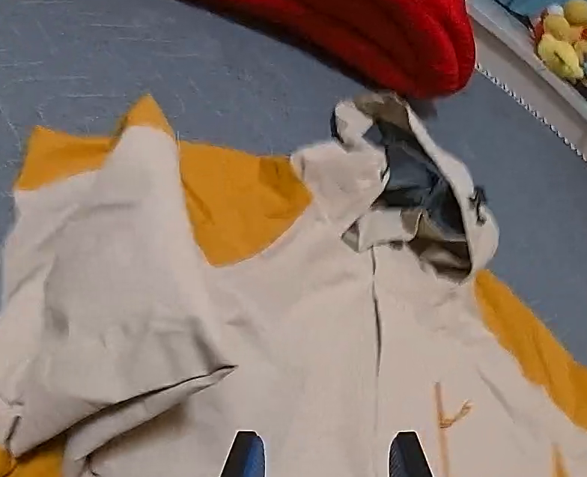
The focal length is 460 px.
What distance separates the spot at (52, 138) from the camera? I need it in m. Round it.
0.35 m.
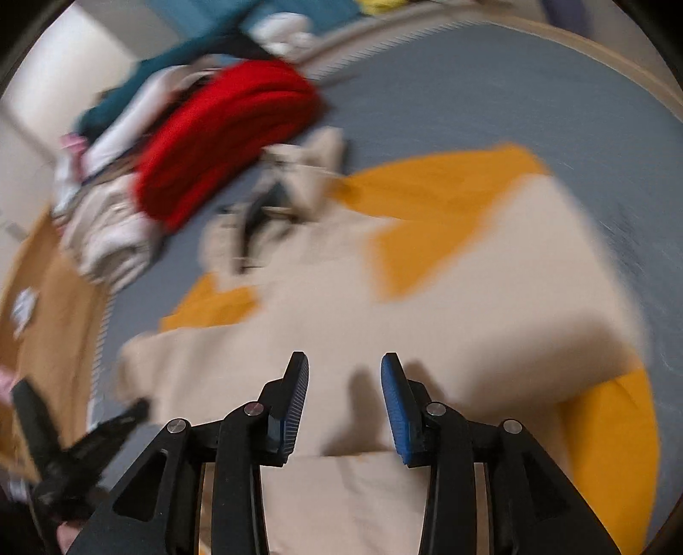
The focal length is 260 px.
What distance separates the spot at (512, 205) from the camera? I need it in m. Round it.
0.21 m.
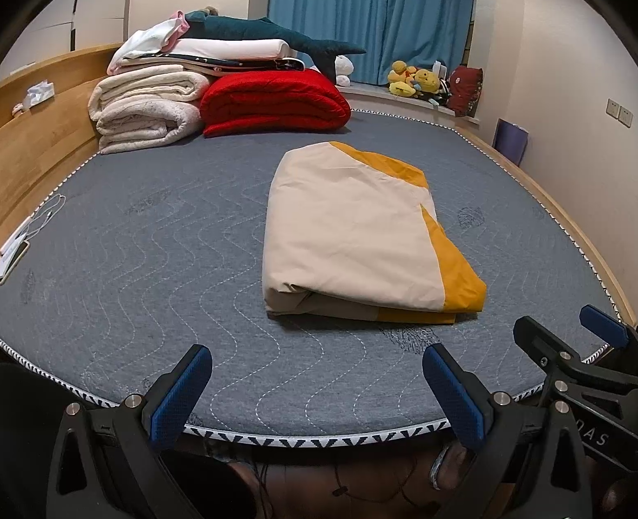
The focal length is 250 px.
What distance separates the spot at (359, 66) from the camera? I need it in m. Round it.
1.61 m.
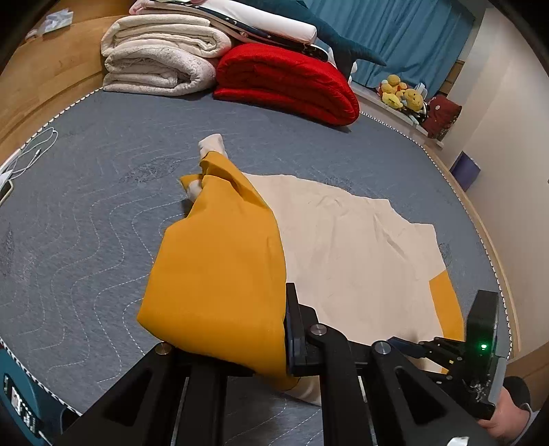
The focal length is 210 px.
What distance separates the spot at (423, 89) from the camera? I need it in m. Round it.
1.17 m.
